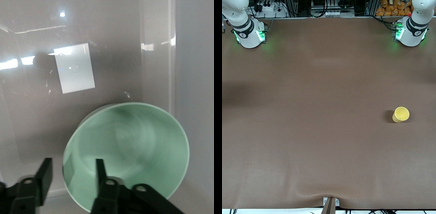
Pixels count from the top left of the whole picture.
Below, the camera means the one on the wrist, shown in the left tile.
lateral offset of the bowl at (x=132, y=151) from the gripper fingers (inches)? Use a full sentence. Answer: With respect to the gripper tips, the lateral displacement of the bowl at (x=132, y=151) is 2.7 inches right.
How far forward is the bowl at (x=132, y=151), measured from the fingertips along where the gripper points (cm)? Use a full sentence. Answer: The axial distance from the jaws to the bowl at (x=132, y=151) is 4.5 centimetres.
